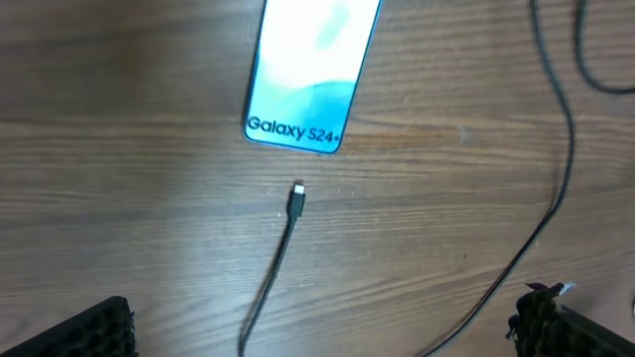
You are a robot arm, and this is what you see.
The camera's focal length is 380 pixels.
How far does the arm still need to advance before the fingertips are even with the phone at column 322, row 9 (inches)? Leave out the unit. 7.9
